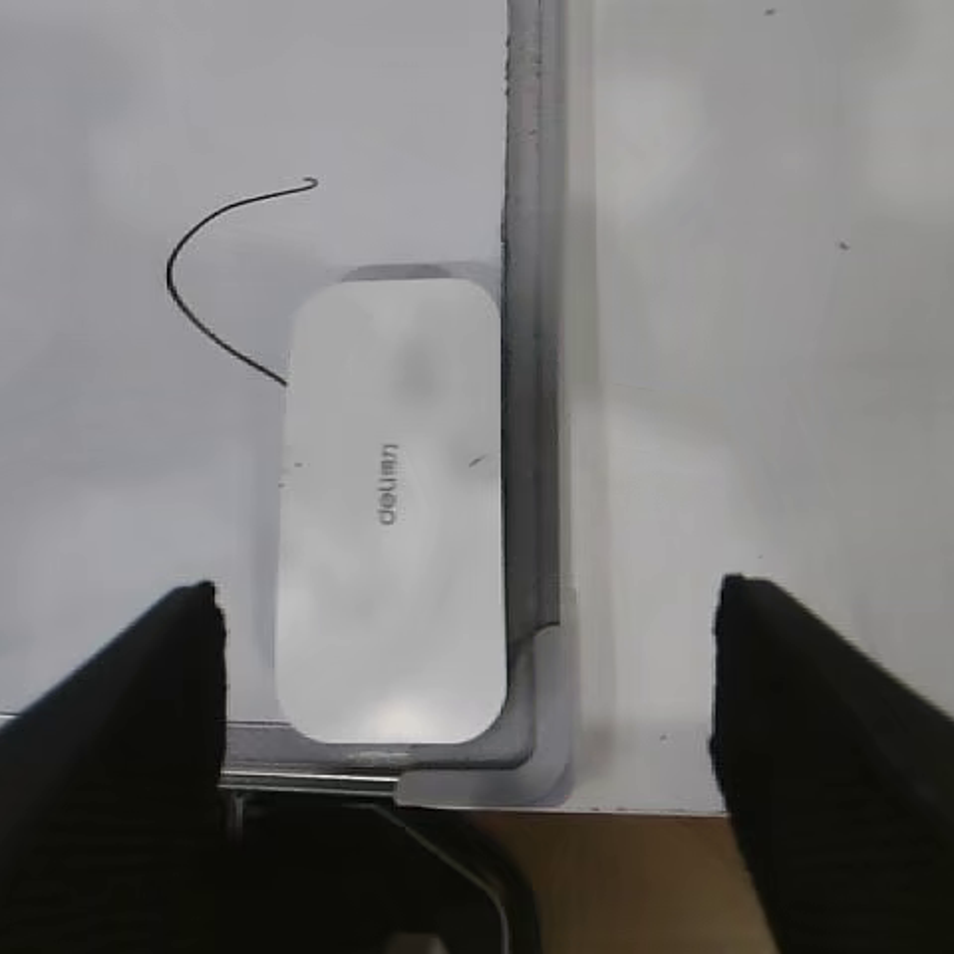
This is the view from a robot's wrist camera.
**Question:** How far must you still advance to be level with the white eraser located at (390, 507)? Report lengths in inches.
**Answer:** 5.1

**Question:** Say whether the arm needs to shift left or right to align with the white eraser located at (390, 507).
**Answer:** left

